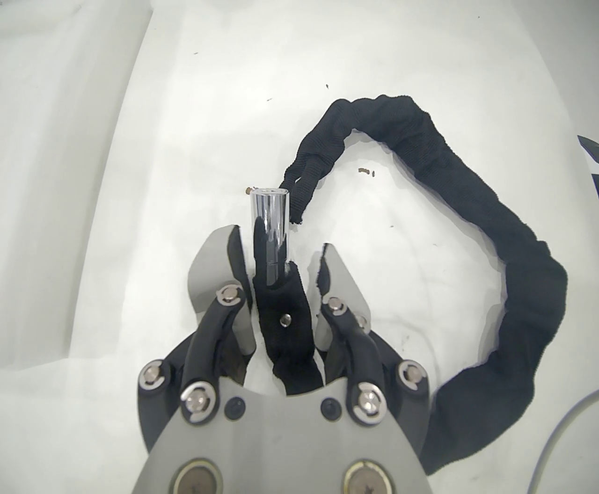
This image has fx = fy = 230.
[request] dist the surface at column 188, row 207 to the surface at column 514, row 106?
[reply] 10.9 inches.
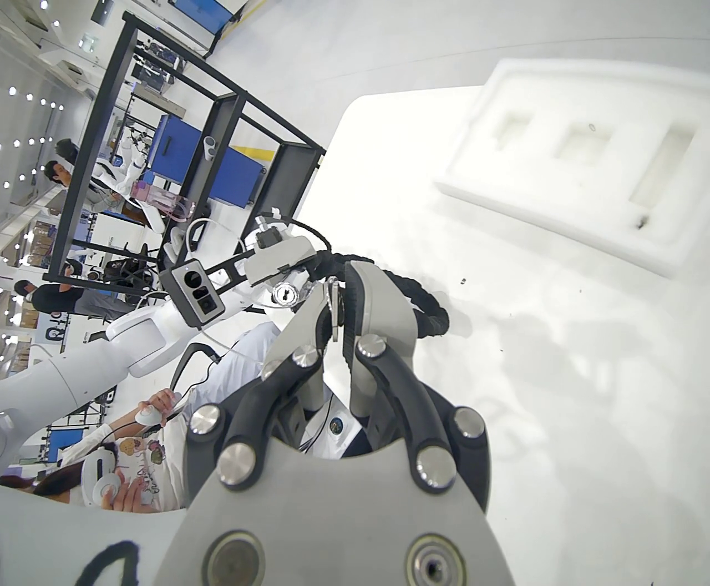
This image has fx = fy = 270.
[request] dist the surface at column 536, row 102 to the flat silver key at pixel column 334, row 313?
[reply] 17.0 inches.
